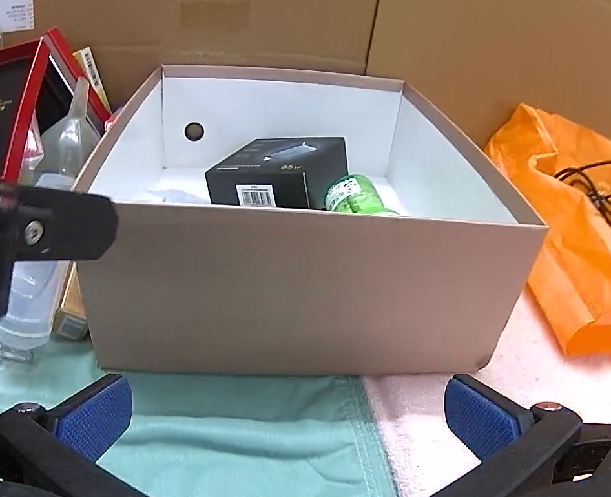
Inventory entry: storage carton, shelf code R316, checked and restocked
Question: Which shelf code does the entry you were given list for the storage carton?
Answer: The shelf code listed is R316.

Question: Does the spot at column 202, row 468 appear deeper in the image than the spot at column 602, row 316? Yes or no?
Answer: No.

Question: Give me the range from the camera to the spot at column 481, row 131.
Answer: 530 mm.

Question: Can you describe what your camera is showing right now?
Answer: I see an open box with a few items inside, standing on cloths with other belongings around it and cardboard behind, and parts of my gripper at the edges.

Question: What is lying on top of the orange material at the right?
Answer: A black cable is lying on it.

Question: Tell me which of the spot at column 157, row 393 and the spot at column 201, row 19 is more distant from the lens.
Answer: The spot at column 201, row 19.

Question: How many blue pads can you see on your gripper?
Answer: I can see two blue pads.

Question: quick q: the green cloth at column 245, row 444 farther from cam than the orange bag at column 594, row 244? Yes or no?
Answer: No.

